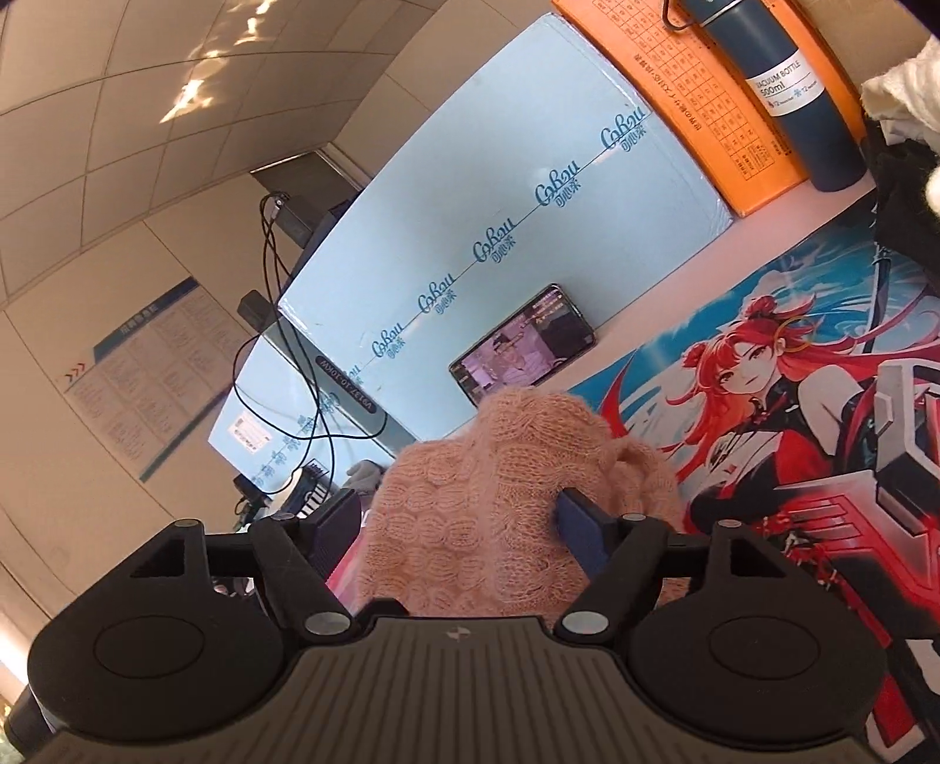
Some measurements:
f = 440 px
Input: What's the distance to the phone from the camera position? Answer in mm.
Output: 446 mm
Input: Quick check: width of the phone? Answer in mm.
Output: 76 mm
